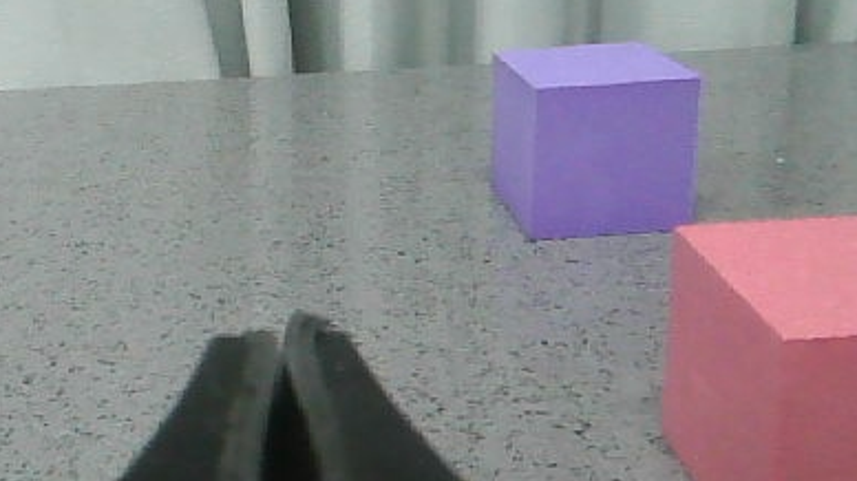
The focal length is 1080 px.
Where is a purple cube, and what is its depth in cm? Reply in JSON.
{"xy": [595, 137], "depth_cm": 39.5}
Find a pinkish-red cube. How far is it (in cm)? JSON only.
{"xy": [838, 389], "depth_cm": 21.7}
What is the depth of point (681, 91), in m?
0.391
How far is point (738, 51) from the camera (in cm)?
65.3
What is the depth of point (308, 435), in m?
0.096
